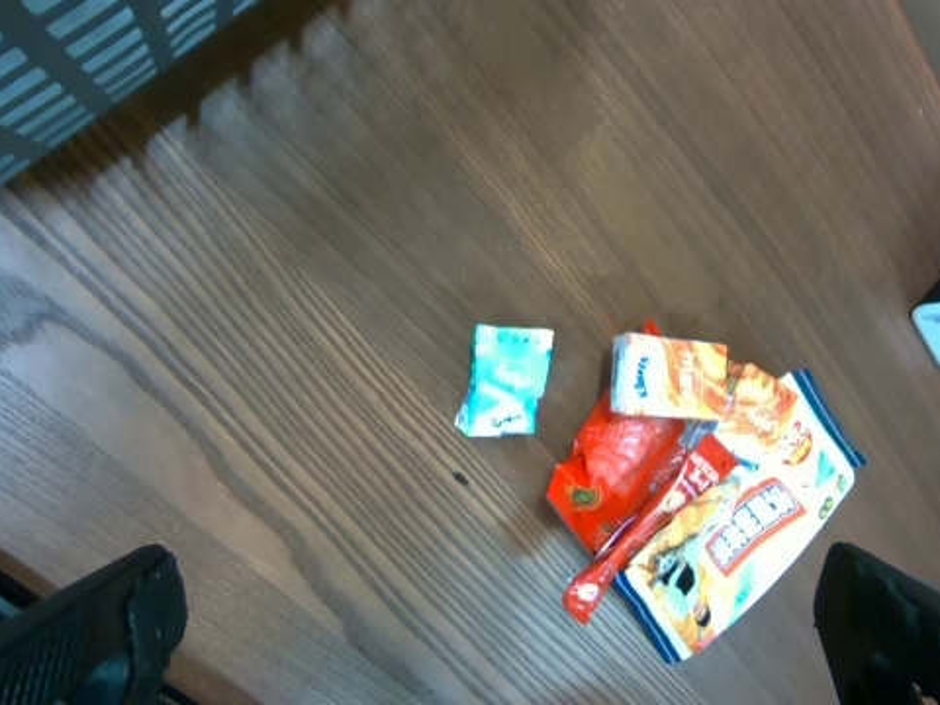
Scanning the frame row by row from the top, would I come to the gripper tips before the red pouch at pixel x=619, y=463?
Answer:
No.
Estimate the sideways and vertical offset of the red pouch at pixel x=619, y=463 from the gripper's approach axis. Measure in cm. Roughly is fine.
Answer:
The alignment correction needed for the red pouch at pixel x=619, y=463 in the end effector's frame is 8cm to the right and 18cm down.
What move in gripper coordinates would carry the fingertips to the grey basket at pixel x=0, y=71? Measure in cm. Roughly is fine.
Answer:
It's 16cm to the left, 7cm up and 15cm forward in the gripper's frame.
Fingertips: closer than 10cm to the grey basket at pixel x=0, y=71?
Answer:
no
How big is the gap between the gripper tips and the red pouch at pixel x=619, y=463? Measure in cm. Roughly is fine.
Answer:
The gap is 35cm.
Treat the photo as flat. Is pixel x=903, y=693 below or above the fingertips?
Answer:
In the photo, pixel x=903, y=693 is below the fingertips.
